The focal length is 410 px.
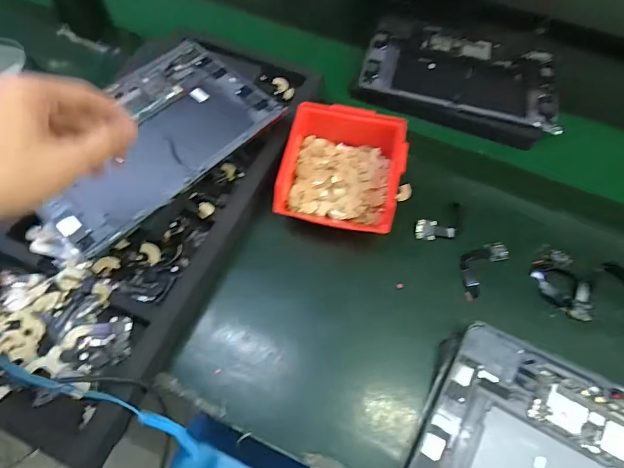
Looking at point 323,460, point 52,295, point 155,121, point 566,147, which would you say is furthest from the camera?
point 566,147

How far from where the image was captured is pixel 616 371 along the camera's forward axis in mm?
651

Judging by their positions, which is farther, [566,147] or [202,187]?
[566,147]

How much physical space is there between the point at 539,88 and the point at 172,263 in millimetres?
514

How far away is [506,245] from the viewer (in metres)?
0.447

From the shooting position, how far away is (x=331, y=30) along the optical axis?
0.862 m

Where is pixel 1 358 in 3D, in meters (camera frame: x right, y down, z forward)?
(-0.279, 0.112, 0.367)

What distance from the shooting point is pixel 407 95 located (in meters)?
0.515

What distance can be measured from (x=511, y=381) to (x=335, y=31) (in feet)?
2.489

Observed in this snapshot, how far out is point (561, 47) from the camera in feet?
1.916

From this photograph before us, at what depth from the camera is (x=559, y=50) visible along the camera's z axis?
579 mm

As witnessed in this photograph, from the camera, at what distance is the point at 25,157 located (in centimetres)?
24.9

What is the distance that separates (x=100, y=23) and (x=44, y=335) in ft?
1.391

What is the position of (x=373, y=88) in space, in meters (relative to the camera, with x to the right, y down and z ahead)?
(0.081, -0.190, 0.531)

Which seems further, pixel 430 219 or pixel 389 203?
pixel 430 219

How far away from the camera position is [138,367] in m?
0.356

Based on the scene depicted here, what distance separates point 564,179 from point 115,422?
715mm

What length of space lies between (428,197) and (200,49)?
0.330m

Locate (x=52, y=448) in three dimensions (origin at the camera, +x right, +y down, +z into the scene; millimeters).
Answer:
(-210, 173, 332)

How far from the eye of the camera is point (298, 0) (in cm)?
87.1

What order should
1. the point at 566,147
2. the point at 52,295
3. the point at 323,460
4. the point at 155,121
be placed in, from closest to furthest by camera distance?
1. the point at 323,460
2. the point at 52,295
3. the point at 155,121
4. the point at 566,147

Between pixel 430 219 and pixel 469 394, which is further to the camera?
pixel 430 219

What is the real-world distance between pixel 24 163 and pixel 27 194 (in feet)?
0.065
